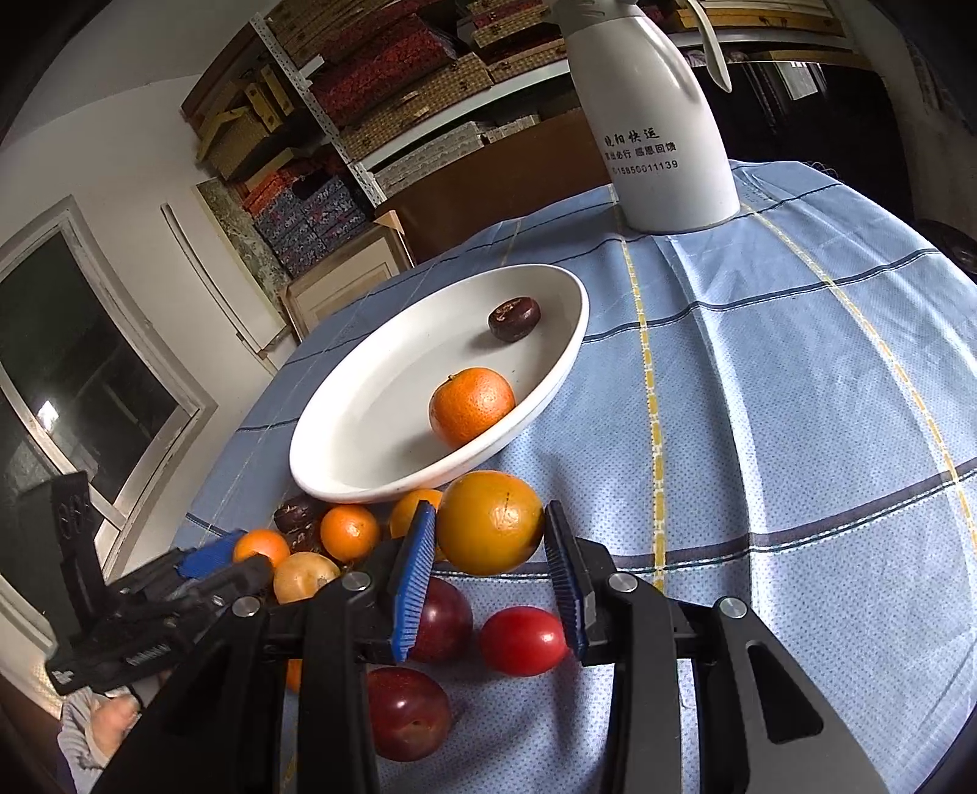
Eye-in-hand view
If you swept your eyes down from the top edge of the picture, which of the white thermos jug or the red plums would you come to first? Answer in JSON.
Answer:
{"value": "the white thermos jug"}
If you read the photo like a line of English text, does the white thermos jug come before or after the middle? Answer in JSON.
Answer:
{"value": "after"}
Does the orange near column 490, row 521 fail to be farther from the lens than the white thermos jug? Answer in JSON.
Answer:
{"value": "yes"}
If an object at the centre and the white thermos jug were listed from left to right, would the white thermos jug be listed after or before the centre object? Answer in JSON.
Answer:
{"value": "after"}
